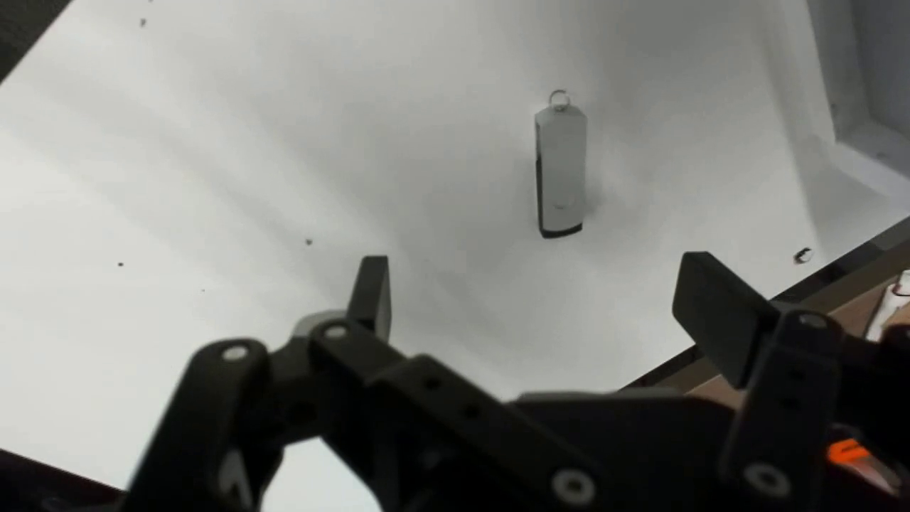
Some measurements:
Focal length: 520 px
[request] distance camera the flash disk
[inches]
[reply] 8.5 inches
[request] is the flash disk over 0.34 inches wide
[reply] Yep
